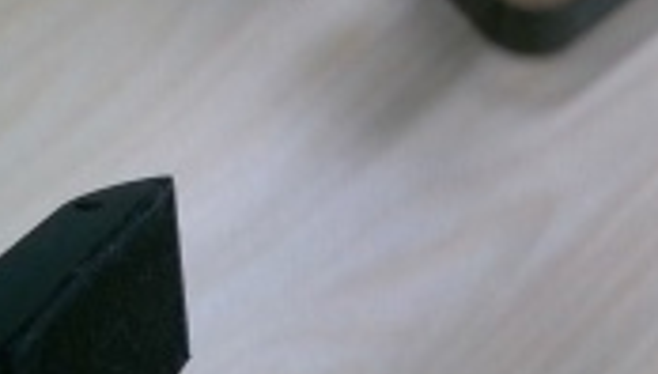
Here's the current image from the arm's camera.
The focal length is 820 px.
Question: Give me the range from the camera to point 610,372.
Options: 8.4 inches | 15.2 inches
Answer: 8.4 inches

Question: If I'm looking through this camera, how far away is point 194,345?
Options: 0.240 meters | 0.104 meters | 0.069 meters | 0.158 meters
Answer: 0.240 meters

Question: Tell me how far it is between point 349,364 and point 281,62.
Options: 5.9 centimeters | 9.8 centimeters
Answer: 9.8 centimeters

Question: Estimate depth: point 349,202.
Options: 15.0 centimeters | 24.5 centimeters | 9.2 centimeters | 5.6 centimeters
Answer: 24.5 centimeters

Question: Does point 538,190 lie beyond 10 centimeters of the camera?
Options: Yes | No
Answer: Yes

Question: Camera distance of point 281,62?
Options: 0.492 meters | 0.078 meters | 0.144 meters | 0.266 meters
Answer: 0.266 meters

